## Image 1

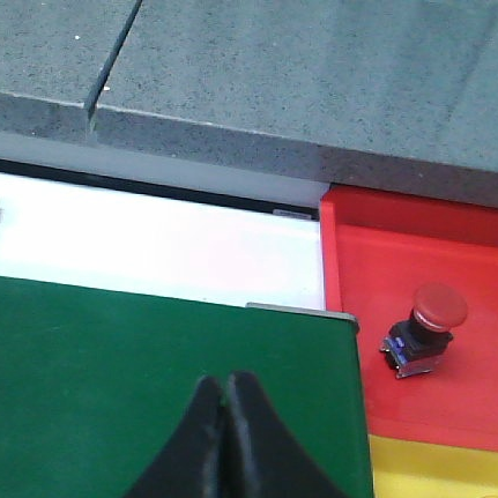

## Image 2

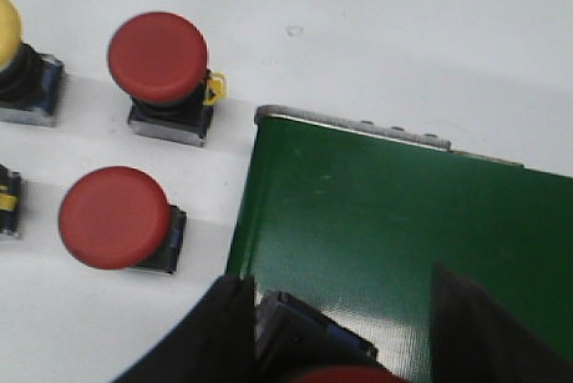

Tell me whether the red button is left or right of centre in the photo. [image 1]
right

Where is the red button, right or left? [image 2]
left

